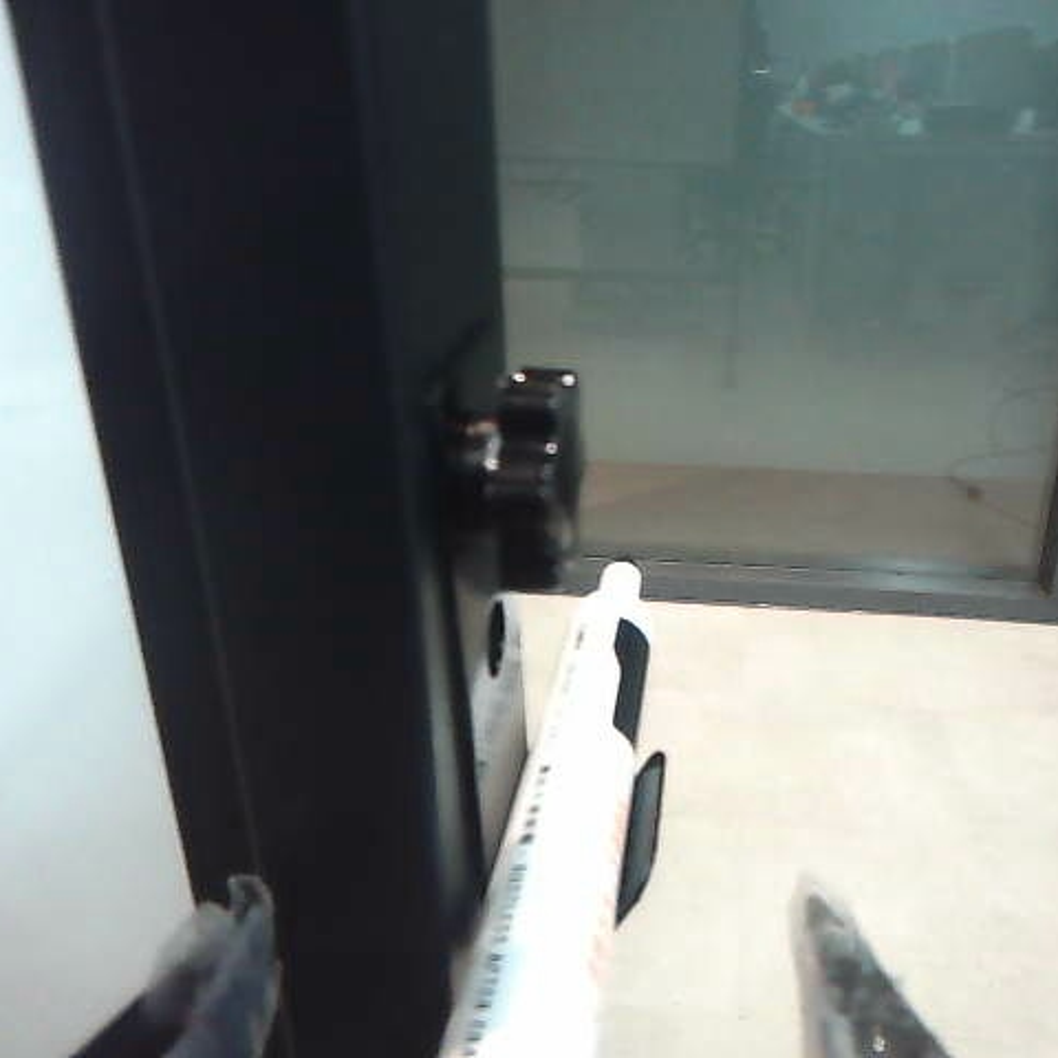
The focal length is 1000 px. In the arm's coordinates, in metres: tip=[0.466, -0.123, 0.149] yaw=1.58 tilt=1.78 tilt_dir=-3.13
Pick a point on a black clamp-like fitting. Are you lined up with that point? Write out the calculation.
Black clamp-like fitting: at (514, 468)
Where the gripper would land if it went straight down: (533, 994)
Gap right in the picture ≈ -0.003 m
Gap up in the picture ≈ 0.012 m
Picture right, in the arm's axes = (cos(yaw), sin(yaw)) = (cos(1.58), sin(1.58)) = (-0.009, 1.000)
Picture up, in the arm's axes = (-sin(yaw), cos(yaw)) = (-1.000, -0.009)
Move = gap right · picture right + gap up · picture up = -0.003 · (-0.009, 1.000) + 0.012 · (-1.000, -0.009) = (-0.012, -0.003) m
New position = tip + move = (0.466, -0.123) + (-0.012, -0.003) = (0.454, -0.126) m
Distance to move = √((-0.012)² + (-0.003)²) = 0.012 m
Lined up (within 0.02 m)? 0.012 < 0.02, so yes
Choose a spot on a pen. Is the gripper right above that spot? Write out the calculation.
Pen: at (560, 849)
Where the gripper would land if it went straight down: (533, 994)
Gap right in the picture ≈ 0.001 m
Gap up in the picture ≈ 0.018 m
Picture right, in the arm's axes = (cos(yaw), sin(yaw)) = (cos(1.58), sin(1.58)) = (-0.009, 1.000)
Picture up, in the arm's axes = (-sin(yaw), cos(yaw)) = (-1.000, -0.009)
Move = gap right · picture right + gap up · picture up = 0.001 · (-0.009, 1.000) + 0.018 · (-1.000, -0.009) = (-0.018, 0.001) m
New position = tip + move = (0.466, -0.123) + (-0.018, 0.001) = (0.448, -0.122) m
Distance to move = √((-0.018)² + 0.001²) = 0.018 m
Lined up (within 0.02 m)? 0.018 < 0.02, so yes
